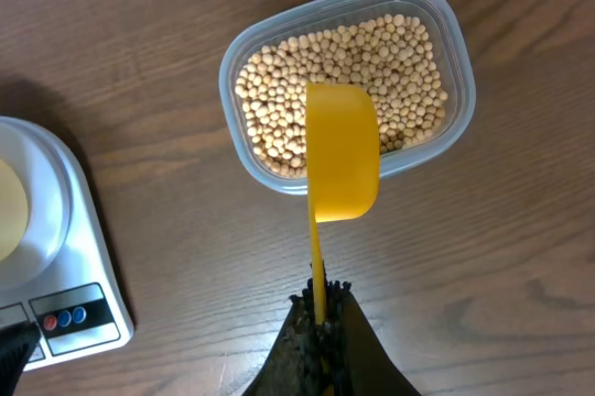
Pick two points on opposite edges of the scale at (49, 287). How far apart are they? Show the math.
Real span ≈ 20.5 cm
Opposite edges: (49, 131), (49, 364)
Span in pixels = 364 - 131 = 233 px
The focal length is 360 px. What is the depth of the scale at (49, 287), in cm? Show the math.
Distance = focal length × real span / span in pixels = 360 × 20.5 / 233 = 31.7 cm
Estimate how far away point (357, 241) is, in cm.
30.7
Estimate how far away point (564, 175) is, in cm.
29.3
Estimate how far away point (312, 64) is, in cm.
25.1
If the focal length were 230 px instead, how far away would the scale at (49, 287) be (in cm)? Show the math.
Distance = focal length × real span / span in pixels = 230 × 20.5 / 233 = 20.2 cm
